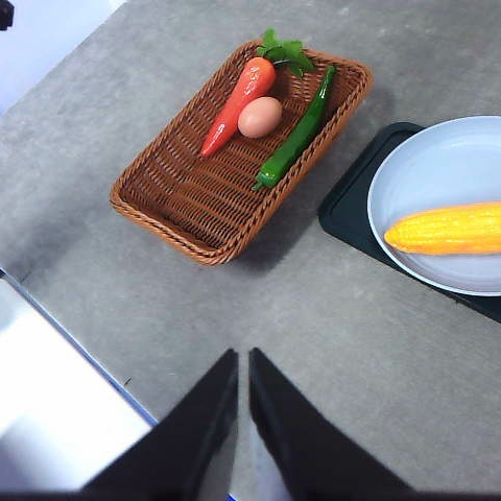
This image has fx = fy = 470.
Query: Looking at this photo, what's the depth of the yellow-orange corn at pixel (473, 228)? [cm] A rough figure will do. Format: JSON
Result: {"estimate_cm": 40}
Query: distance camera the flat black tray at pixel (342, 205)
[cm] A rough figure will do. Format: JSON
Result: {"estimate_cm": 50}
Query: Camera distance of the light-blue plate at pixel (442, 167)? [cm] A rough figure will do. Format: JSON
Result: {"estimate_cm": 48}
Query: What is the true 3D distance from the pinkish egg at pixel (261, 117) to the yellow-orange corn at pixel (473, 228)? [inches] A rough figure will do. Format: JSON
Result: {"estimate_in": 10}
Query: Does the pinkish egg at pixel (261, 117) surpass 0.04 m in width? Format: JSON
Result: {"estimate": true}
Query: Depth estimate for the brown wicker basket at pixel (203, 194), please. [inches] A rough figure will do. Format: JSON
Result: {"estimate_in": 22}
